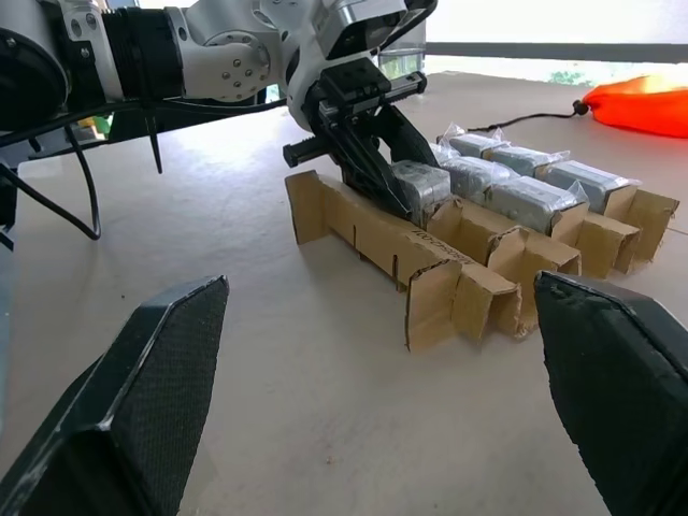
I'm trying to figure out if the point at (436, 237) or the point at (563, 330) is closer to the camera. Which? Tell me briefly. Pretty sure it's the point at (563, 330).
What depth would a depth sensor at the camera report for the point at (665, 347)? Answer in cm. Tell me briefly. It's about 6.2 cm away.
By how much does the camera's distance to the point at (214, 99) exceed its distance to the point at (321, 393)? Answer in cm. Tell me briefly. That's about 12.6 cm.
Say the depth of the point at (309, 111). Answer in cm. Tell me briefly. I'd say 27.6 cm.
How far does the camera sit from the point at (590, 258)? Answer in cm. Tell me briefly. Looks like 23.3 cm.
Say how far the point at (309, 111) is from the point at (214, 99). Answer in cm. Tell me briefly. Close to 8.5 cm.
